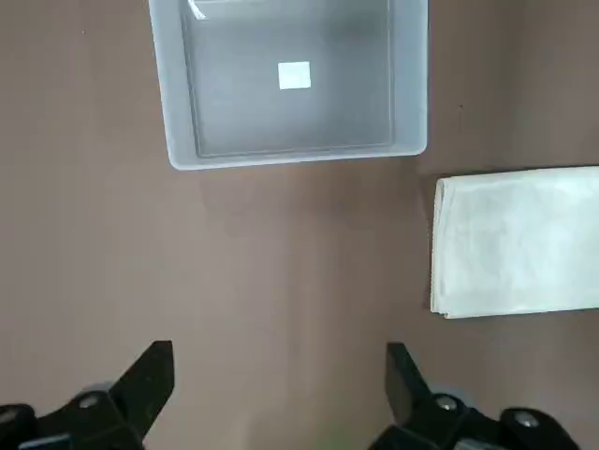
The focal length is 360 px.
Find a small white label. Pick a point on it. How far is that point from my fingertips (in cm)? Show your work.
Where the fingertips would meet: pixel (281, 348), depth ≈ 15.6 cm
Small white label: pixel (295, 74), depth ≈ 52.9 cm
Forward = object depth - fingertip depth = 52.9 - 15.6 = 37.3 cm
Right of the fingertips ≈ 0.0 cm
Down from the fingertips ≈ -27.8 cm
Straight-line distance = √(forward² + right² + down²) = √(37.3² + 0.0² + (-27.8)²) = 46.5 cm
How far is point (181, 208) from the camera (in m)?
0.558
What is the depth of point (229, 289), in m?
0.589
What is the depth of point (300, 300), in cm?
59.9
